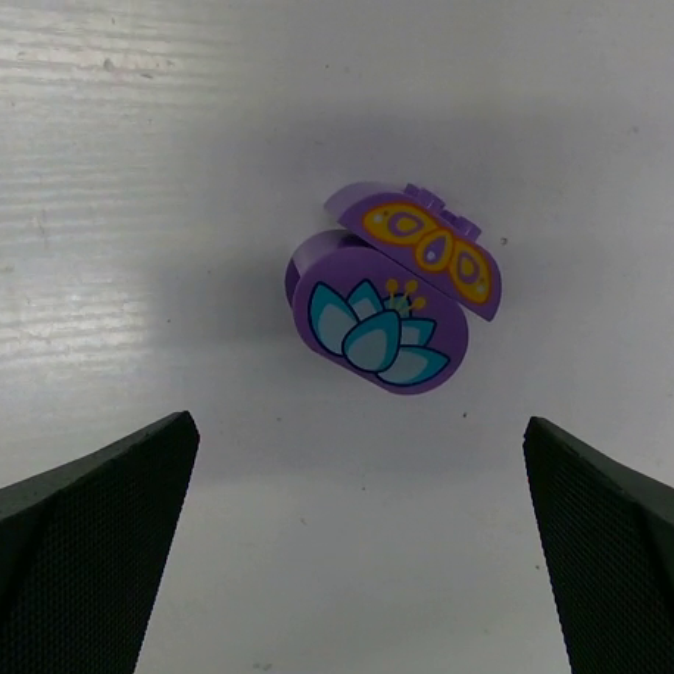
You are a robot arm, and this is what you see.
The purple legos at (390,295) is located 0.051 m from the end effector's fingertips.
